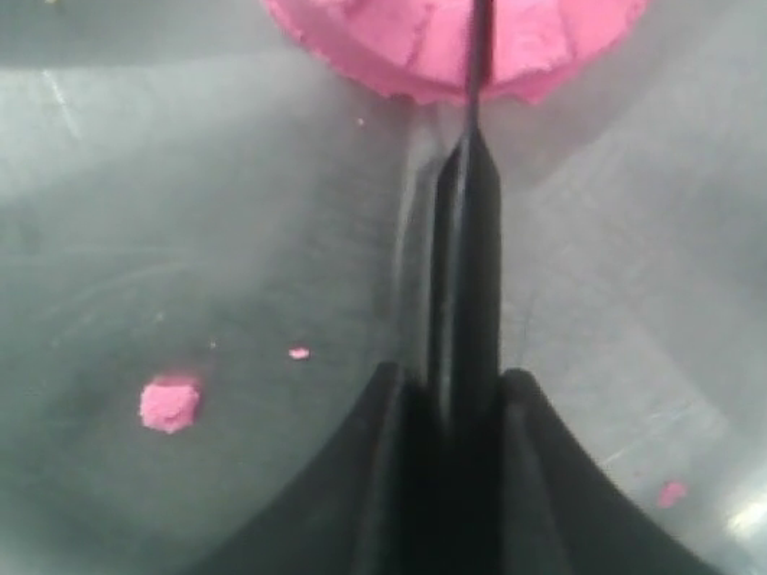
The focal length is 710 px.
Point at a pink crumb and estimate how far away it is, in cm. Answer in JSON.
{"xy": [169, 403], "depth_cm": 12.8}
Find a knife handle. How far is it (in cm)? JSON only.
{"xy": [464, 275], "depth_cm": 10.8}
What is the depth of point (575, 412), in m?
0.140
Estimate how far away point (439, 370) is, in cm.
10.6
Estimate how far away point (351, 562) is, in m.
0.074
